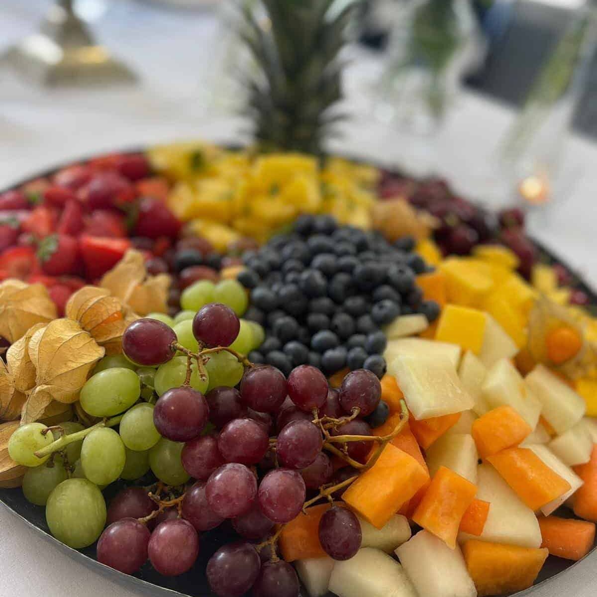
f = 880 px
(1) Is it the pile of blueberry at pixel (331,294) or the red grape at pixel (181,414) that's closer to the camera?
Solution: red grape
(2) Is it the green grape at pixel (75,513) or the sliced strawberry at pixel (101,253) that's closer to the camera?
Solution: green grape
(3) I'm about to grab the pile of blueberry at pixel (331,294). How wide is it (mm)? Number only.
Solution: 91
(4) Jaw opening for the red grape at pixel (181,414) (mm)? Number only.
Solution: 21
(5) is the pale melon chunk at pixel (430,385) thinner than 65 mm across
Answer yes or no.
Solution: Yes.
